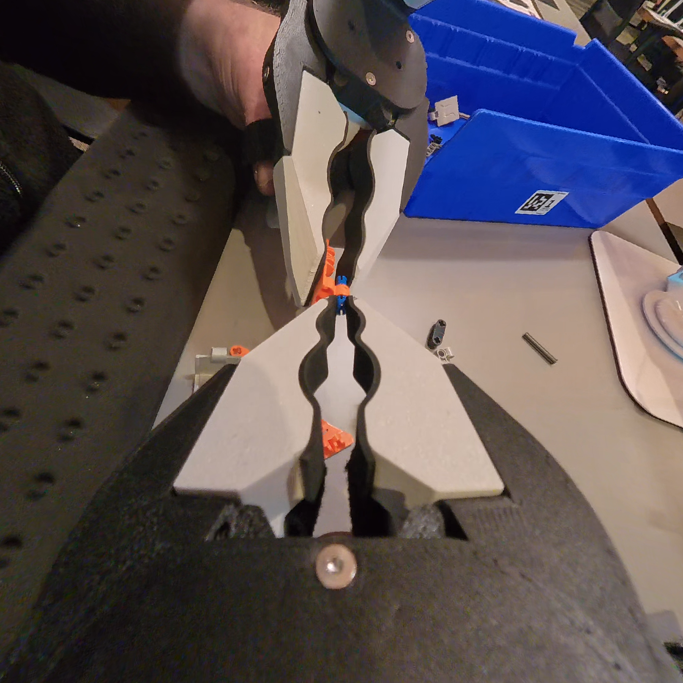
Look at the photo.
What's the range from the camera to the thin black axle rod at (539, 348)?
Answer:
27.3 centimetres
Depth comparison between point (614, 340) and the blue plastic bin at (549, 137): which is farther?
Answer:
point (614, 340)
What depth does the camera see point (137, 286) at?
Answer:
18.1 centimetres
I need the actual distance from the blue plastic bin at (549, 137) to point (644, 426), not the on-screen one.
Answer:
23.4 centimetres
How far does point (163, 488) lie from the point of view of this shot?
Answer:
6.4 centimetres
